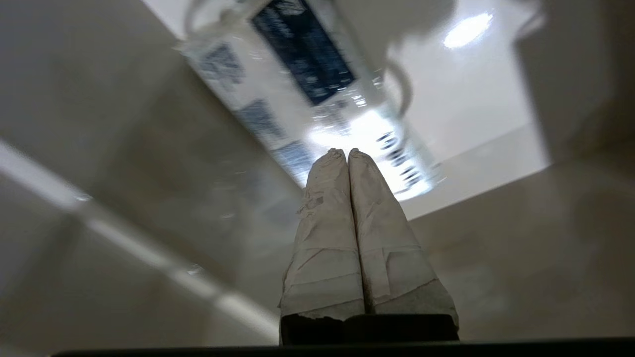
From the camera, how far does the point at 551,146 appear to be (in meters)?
0.272

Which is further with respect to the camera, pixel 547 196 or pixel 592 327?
pixel 547 196

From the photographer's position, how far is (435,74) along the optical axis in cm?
24.0

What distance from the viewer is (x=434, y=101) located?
0.842 feet

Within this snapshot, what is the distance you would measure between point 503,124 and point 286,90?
0.597 feet

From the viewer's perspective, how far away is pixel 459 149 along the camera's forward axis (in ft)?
0.934

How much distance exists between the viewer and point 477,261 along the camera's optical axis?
0.890ft

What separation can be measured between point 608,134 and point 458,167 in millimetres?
116

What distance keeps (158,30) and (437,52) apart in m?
0.198

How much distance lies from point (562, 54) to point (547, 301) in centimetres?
17.2

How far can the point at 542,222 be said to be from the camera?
0.258 m

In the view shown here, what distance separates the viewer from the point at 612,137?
258 millimetres

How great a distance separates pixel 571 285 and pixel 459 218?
109mm

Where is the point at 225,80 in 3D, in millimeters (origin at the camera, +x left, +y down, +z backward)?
(63, -67, -217)

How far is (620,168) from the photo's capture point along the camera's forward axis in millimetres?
247

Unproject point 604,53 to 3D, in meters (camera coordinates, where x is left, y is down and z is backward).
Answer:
(-0.197, -0.086, -0.217)

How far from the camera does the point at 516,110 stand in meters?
0.254

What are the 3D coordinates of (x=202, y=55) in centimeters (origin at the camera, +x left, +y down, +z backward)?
(7.6, -8.1, -20.9)

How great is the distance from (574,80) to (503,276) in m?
0.156
